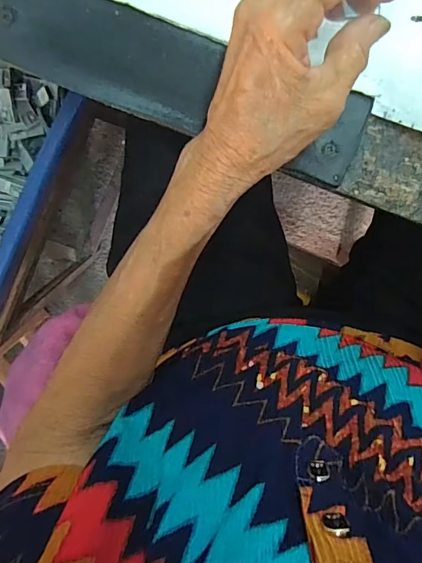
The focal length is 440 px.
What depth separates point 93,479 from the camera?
22.9 centimetres

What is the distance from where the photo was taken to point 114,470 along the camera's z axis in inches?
9.42

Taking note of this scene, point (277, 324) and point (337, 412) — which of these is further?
point (277, 324)

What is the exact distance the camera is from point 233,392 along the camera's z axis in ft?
0.903

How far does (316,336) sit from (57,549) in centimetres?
19.7

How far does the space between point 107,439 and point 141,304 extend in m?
0.076

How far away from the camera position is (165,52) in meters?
0.229

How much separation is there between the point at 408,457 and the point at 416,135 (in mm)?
183

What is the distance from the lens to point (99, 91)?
234mm

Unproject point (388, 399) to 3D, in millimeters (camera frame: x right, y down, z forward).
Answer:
(104, 67, 257)

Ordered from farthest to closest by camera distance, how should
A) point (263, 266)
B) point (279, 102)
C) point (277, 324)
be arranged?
1. point (263, 266)
2. point (277, 324)
3. point (279, 102)

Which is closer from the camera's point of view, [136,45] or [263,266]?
[136,45]

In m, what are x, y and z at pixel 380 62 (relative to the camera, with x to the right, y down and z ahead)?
(0.103, -0.134, 0.243)

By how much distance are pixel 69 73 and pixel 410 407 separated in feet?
0.874

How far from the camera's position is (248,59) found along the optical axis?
176mm

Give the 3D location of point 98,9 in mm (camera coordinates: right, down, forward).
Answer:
(-60, -146, 223)

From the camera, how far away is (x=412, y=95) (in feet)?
0.800

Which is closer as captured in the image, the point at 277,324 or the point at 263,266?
the point at 277,324

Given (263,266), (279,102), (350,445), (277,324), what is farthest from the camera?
(263,266)

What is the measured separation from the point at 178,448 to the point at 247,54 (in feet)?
0.671

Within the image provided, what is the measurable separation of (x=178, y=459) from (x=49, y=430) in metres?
0.075

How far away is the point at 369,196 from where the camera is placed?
0.265 meters

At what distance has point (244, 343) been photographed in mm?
323
